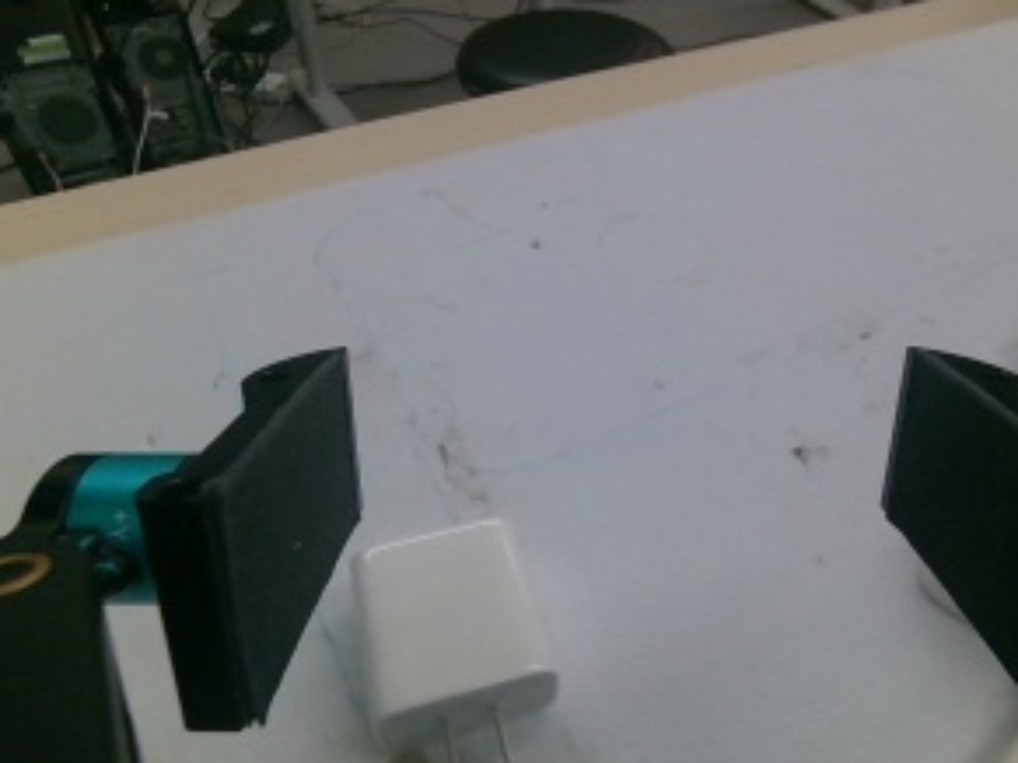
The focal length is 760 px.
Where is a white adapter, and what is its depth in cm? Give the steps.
Pixel: (460, 673)
Endpoints: (422, 536), (471, 729)
Span in the image = √((471 − 422)² + (729 − 536)²) = 199 px
Actual span ≈ 5.2 cm
Depth = focal length × actual span ÷ span in the image = 760 × 5.2 ÷ 199 = 19.9 cm
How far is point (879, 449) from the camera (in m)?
0.276
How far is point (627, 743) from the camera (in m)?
0.203
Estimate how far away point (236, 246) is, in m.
0.347
